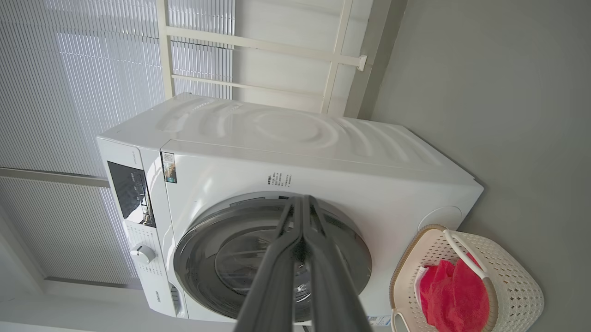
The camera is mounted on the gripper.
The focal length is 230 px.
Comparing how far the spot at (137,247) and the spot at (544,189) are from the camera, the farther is the spot at (137,247).
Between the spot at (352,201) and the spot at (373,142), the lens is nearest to the spot at (352,201).
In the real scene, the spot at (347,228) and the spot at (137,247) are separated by 50.9 cm, point to point.
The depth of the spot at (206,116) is 60.3 cm.
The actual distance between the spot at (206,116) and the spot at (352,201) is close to 43.1 cm.
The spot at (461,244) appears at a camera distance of 39.0 cm.
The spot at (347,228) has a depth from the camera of 45.2 cm.
